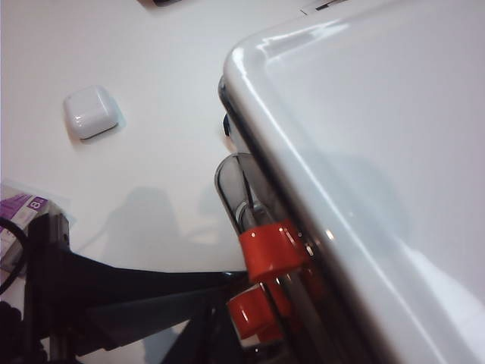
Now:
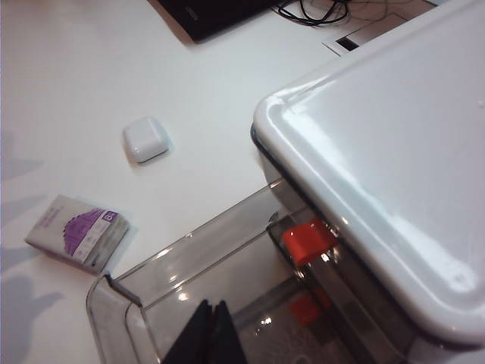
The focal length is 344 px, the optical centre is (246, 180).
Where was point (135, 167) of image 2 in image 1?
[76, 144]
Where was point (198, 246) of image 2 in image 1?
[149, 241]
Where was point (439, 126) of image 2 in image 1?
[475, 88]
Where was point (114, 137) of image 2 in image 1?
[54, 109]
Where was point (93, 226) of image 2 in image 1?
[16, 215]
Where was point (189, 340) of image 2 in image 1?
on the gripper
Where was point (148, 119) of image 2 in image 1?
[94, 88]
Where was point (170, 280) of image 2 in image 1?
hidden
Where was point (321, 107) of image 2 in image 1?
[309, 58]
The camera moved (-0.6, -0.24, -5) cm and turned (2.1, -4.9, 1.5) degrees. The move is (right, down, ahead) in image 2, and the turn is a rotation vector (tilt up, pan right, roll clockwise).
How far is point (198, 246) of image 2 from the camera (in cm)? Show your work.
In image 1: (149, 241)
Lens distortion: small
Corrected for the turn = (149, 241) rotated by (-2.1, 4.9, -1.5) degrees = (181, 255)
Disparity in x = 181 - 198 = -17 px
Pixels from centre = 181 - 246 = -65 px
Depth = (focal length · move right - pixels from centre · move ahead) / disparity = (344 · (-0.6) - (-65) · (-5)) / (-17) = (-206.4 - 325) / (-17) = -531.4 / (-17) = 31.3 cm
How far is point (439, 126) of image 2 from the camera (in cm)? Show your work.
In image 1: (475, 88)
Lens distortion: small
Corrected for the turn = (475, 88) rotated by (-2.1, 4.9, -1.5) degrees = (515, 89)
Disparity in x = 515 - 439 = 76 px
Pixels from centre = 515 - 246 = 269 px
Depth = (focal length · move right - pixels from centre · move ahead) / disparity = (344 · (-0.6) - 269 · (-5)) / 76 = (-206.4 - (-1345)) / 76 = 1138.6 / 76 = 15.0 cm
